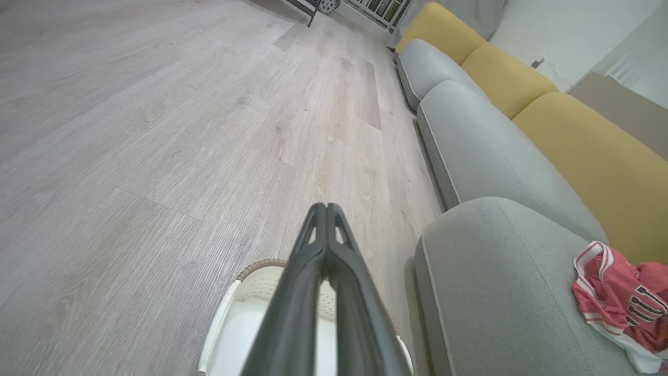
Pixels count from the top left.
point <467, 188> distance from lens: 1000 mm
farther from viewpoint point <358, 164> vs the seat near <496, 292>: point <358, 164>
the seat near <496, 292> → point <467, 188> length: 601 mm
depth diff point <540, 107> - point <220, 48>: 423 mm
point-to-point distance point <232, 255>–point <553, 115>: 1833 mm
camera range to point <553, 115>: 1439 mm
